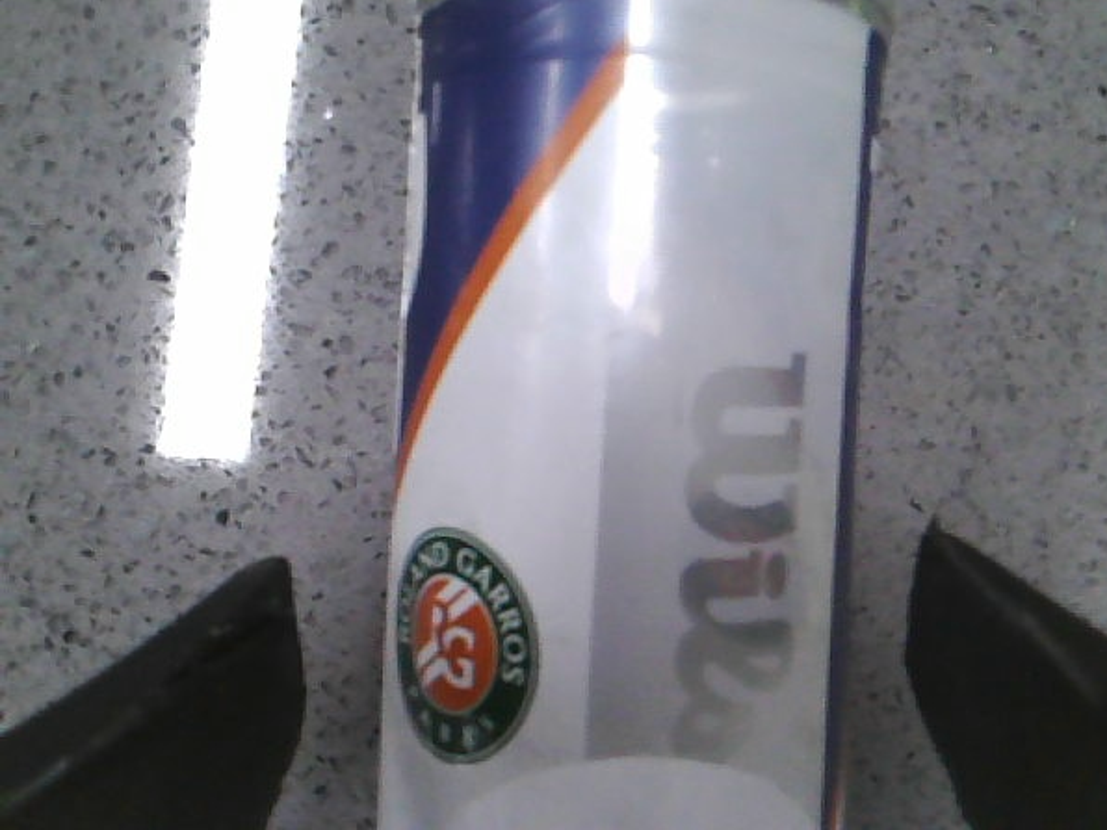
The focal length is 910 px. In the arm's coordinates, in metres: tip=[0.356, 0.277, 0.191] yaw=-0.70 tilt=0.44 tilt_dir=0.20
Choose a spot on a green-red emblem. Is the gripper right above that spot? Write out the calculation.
Green-red emblem: at (467, 645)
Spot straight below the gripper: (611, 613)
Offset right in the picture ~ -0.020 m
Offset up in the picture ~ 0.002 m
Picture right, in the arm's axes = (cos(yaw), sin(yaw)) = (cos(-0.70), sin(-0.70)) = (0.765, -0.644)
Picture up, in the arm's axes = (-sin(yaw), cos(yaw)) = (0.644, 0.765)
Move = offset right * picture right + offset up * picture up = -0.020 * (0.765, -0.644) + 0.002 * (0.644, 0.765) = (-0.014, 0.014) m
Goal = tip + move = (0.356, 0.277) + (-0.014, 0.014) = (0.342, 0.291) m
Distance to move = sqrt((-0.014)**2 + 0.014**2) = 0.01980 m
Lined up (within 0.02 m)? 0.01980 < 0.02, so yes
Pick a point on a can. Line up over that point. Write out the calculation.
Can: at (630, 309)
Spot straight below the gripper: (611, 613)
Offset right in the picture ~ -0.003 m
Offset up in the picture ~ 0.038 m
Picture right, in the arm's axes = (cos(yaw), sin(yaw)) = (cos(-0.70), sin(-0.70)) = (0.765, -0.644)
Picture up, in the arm's axes = (-sin(yaw), cos(yaw)) = (0.644, 0.765)
Move = offset right * picture right + offset up * picture up = -0.003 * (0.765, -0.644) + 0.038 * (0.644, 0.765) = (0.022, 0.031) m
Goal = tip + move = (0.356, 0.277) + (0.022, 0.031) = (0.378, 0.308) m
Distance to move = sqrt(0.022**2 + 0.031**2) = 0.038 m
Lined up already (within 0.02 m)? 0.038 >= 0.02, so no
